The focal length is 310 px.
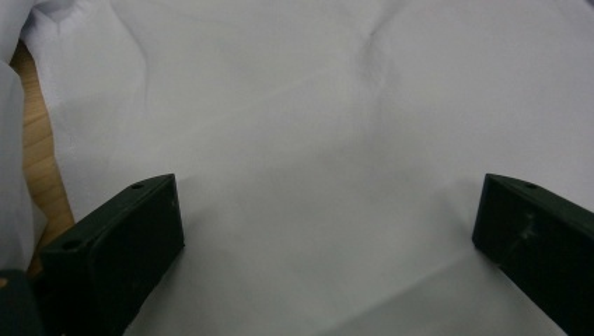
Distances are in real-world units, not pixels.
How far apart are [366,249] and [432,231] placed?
22 mm

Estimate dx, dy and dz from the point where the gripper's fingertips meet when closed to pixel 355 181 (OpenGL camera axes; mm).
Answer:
(10, 3, 9)

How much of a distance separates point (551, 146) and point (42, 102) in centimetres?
19.3

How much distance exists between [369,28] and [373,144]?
5.6 cm

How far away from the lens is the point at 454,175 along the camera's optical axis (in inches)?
4.15

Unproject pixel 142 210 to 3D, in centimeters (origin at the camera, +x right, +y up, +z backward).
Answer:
(-3.5, -0.9, -6.8)

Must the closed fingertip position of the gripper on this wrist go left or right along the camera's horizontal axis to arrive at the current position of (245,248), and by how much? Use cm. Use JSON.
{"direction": "left", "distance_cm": 2.6}

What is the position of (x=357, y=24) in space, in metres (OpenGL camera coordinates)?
(0.026, 0.063, -0.132)

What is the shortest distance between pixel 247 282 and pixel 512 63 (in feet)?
0.44

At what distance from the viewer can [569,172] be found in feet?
0.34

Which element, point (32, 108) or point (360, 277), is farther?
point (32, 108)

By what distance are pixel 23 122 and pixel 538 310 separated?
18.1 cm

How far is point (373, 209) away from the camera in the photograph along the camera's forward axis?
0.10 m

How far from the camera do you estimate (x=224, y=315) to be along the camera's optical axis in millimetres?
87

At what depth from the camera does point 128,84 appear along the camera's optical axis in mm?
120

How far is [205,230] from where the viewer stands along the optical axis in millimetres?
98

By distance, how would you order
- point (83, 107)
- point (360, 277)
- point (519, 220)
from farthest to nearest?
point (83, 107)
point (360, 277)
point (519, 220)

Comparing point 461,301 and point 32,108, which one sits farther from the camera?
point 32,108

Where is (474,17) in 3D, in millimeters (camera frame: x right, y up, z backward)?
(78, 67, -133)

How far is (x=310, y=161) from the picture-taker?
108 mm

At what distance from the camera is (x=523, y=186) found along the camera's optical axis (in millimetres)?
72

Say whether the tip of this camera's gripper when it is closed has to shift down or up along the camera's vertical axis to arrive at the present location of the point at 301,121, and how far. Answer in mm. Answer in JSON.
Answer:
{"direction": "up", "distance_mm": 25}

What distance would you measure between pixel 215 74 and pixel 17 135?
2.61 inches

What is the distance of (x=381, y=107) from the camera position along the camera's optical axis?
0.382ft

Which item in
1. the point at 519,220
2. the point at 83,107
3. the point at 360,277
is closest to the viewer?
the point at 519,220

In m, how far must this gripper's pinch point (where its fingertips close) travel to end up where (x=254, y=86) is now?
0.05

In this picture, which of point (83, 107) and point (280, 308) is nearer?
point (280, 308)
